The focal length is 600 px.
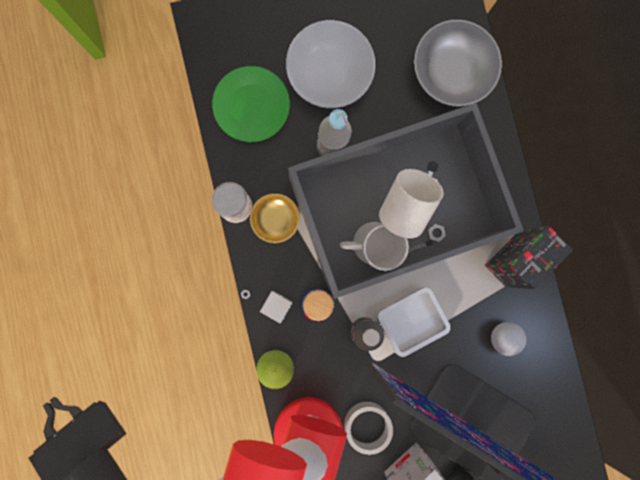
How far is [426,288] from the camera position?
1213 millimetres

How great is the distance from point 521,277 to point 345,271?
1.130 feet

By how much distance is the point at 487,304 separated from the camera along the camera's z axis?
124.8 centimetres

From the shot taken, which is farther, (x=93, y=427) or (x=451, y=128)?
(x=451, y=128)

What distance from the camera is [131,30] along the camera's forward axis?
2.135m

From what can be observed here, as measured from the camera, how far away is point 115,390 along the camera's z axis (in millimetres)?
2062

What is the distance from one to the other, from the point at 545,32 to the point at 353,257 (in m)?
0.777

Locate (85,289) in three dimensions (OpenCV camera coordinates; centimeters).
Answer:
(-80.9, 17.1, 207.8)

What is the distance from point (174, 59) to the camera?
2134 millimetres

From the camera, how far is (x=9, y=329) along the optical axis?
206.2cm

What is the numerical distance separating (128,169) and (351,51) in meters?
1.135

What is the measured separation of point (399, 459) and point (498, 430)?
21.0 centimetres

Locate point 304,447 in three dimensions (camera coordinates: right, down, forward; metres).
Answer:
(-0.025, 0.330, 0.957)

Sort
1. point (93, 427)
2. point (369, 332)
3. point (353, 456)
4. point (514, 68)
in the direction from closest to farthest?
point (93, 427) < point (369, 332) < point (353, 456) < point (514, 68)

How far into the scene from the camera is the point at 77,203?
209.4 cm

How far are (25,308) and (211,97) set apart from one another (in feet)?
4.100

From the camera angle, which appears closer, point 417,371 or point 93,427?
point 93,427

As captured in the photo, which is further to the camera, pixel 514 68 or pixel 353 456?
pixel 514 68

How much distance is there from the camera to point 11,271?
207.3 cm

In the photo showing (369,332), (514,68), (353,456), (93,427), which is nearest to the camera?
(93,427)

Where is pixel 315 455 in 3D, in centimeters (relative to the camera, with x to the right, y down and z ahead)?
(-0.7, 34.5, 96.4)

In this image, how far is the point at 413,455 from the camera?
1.181 meters

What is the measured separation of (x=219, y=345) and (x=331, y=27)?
122.5 centimetres
